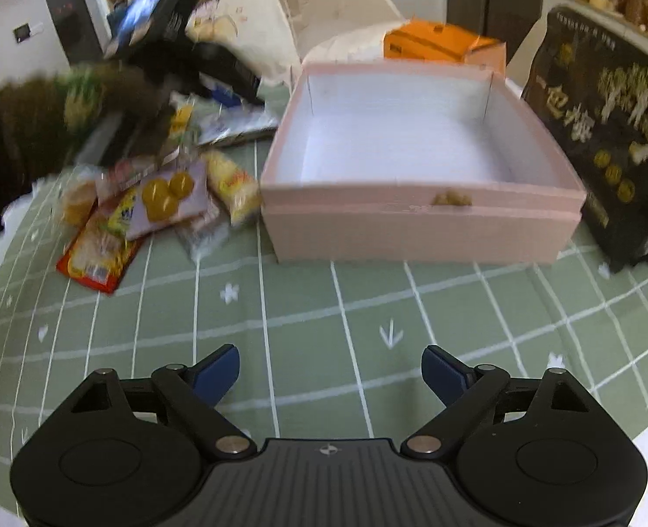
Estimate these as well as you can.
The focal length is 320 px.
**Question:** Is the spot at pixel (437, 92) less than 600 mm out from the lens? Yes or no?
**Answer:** yes

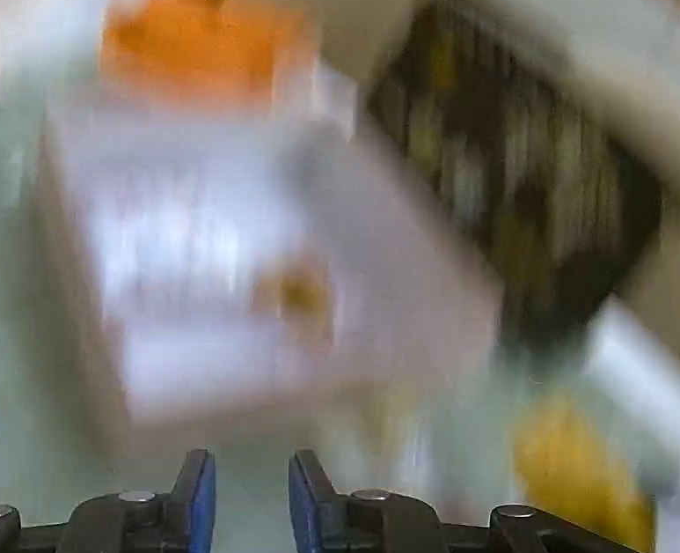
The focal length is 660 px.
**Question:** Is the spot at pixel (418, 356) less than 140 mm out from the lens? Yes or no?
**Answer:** no

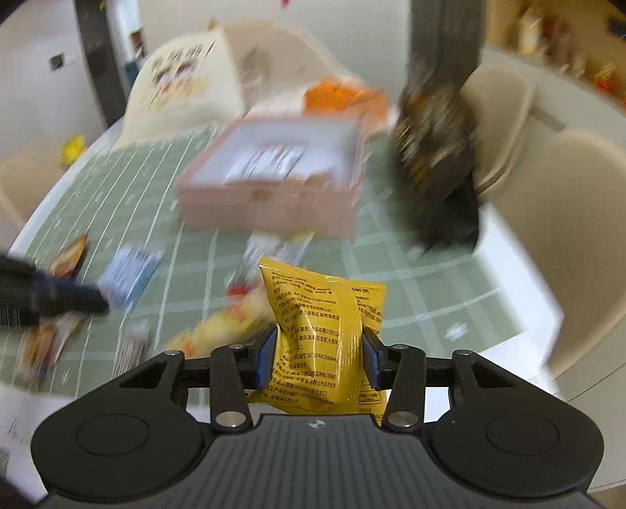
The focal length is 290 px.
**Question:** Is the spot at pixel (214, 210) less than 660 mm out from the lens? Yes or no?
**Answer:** yes

